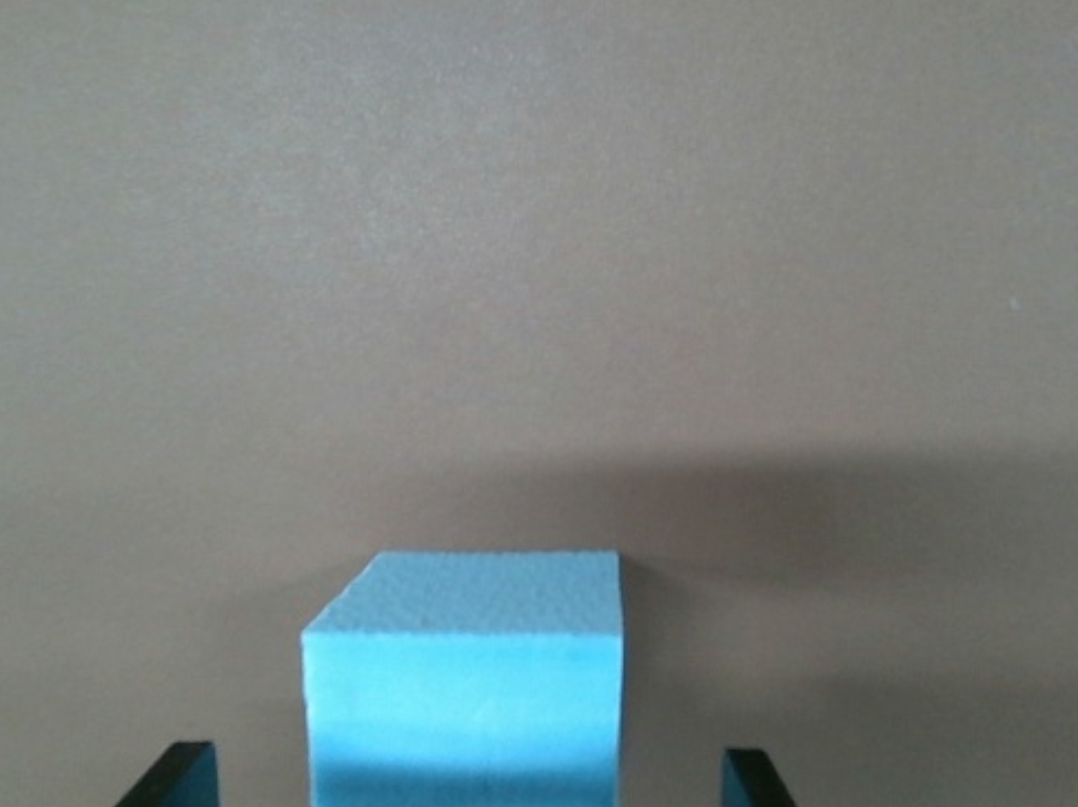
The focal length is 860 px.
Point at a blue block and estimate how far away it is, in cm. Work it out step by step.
Location: (462, 670)
Endpoints: (311, 750), (617, 750)
Span in pixels = 617 - 311 = 306 px
Physical span ~ 5.4 cm
Depth = focal length * physical span / span in pixels = 860 * 5.4 / 306 = 15.2 cm
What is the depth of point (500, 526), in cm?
21.0
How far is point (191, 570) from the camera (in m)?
0.217
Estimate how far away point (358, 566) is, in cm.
21.3
